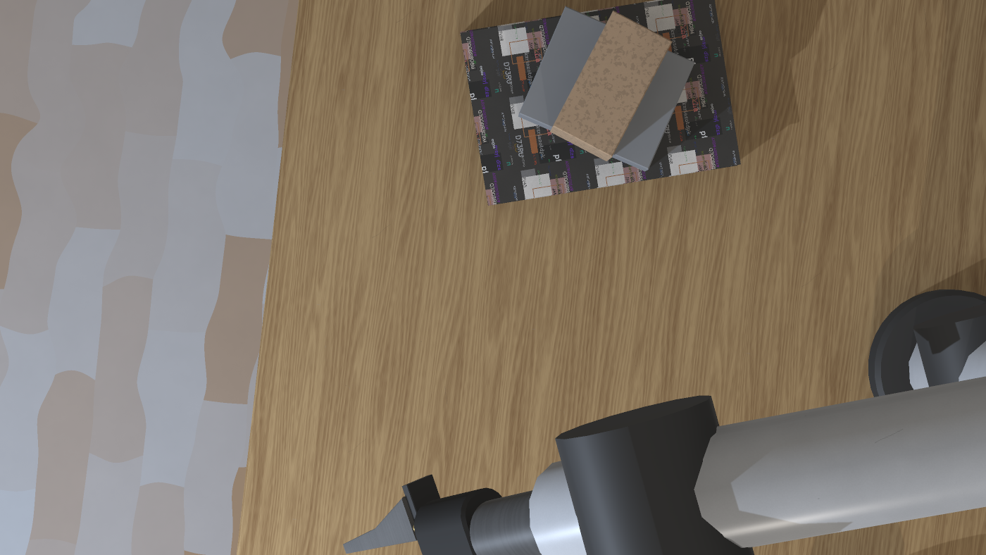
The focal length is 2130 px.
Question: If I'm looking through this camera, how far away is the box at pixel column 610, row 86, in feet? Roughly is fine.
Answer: I'd say 5ft.

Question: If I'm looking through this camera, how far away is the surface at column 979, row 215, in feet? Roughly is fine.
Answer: I'd say 5ft.

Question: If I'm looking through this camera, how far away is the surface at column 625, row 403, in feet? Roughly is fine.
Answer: I'd say 5ft.

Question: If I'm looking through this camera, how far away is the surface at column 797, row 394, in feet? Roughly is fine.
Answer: I'd say 5ft.

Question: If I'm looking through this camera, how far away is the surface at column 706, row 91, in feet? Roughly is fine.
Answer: I'd say 5ft.

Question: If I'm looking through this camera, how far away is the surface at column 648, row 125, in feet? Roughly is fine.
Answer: I'd say 5ft.

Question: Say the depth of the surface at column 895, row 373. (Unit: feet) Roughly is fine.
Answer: Somewhere near 5ft.

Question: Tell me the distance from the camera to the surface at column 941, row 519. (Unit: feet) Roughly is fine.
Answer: I'd say 5ft.

